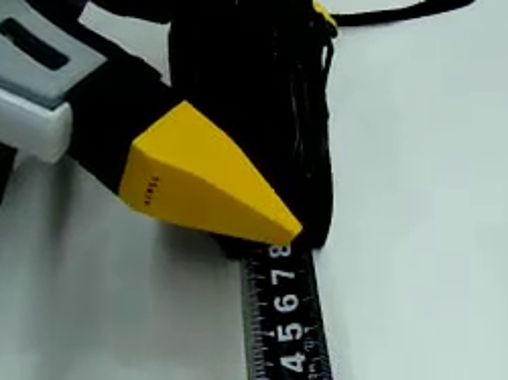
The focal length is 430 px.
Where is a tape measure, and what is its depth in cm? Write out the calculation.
Position in the image: (291, 378)
Endpoints: (251, 378), (330, 366)
Size in pixels = sqrt((330 - 251)^2 + (378 - 366)^2) = 80 px
Physical size: about 2.2 cm
Distance = focal length * physical size / size in pixels = 430 * 2.2 / 80 = 11.8 cm
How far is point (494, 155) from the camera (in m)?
0.178
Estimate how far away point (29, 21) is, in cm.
8.8
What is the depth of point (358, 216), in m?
0.169
